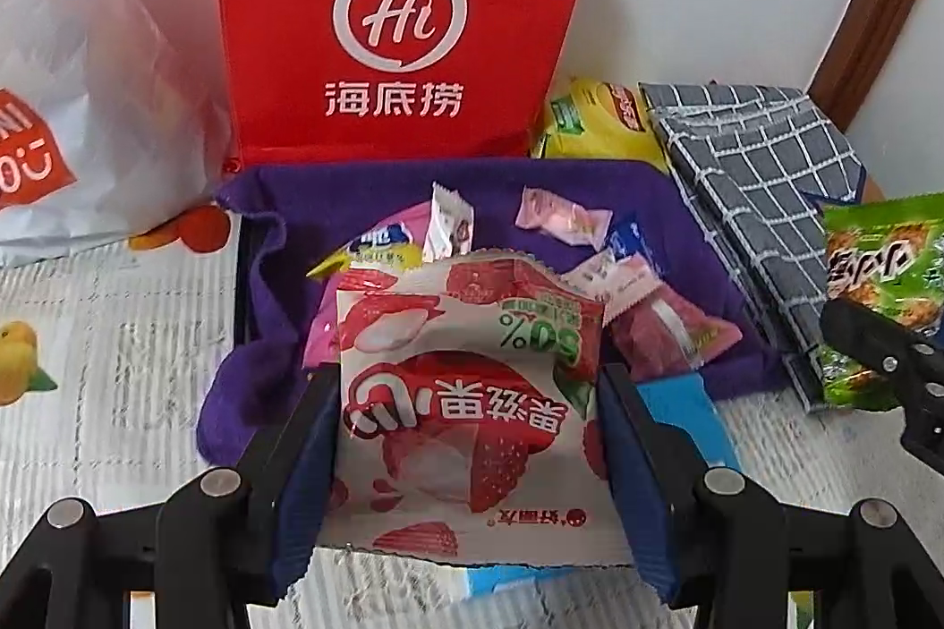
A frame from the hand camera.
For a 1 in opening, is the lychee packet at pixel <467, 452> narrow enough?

No

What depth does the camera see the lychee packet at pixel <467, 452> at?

9.7 cm

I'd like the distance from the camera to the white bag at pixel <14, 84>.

21.7 cm

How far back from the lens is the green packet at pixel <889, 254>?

15.6 cm

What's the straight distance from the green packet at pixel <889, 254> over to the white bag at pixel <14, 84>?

41.7 cm

